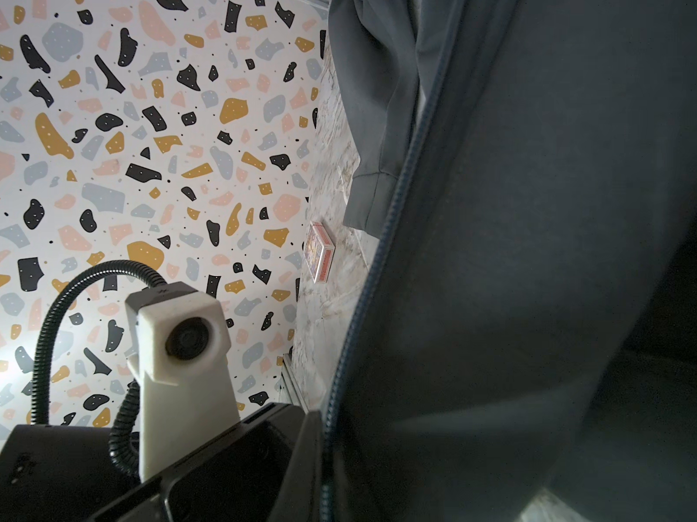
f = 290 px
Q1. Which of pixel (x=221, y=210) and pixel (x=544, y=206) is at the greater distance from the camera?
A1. pixel (x=221, y=210)

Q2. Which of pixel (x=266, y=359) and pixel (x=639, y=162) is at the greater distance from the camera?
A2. pixel (x=266, y=359)

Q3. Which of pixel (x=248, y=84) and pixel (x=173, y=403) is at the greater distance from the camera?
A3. pixel (x=248, y=84)

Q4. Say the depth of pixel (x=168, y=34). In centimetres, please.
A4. 51.2 cm

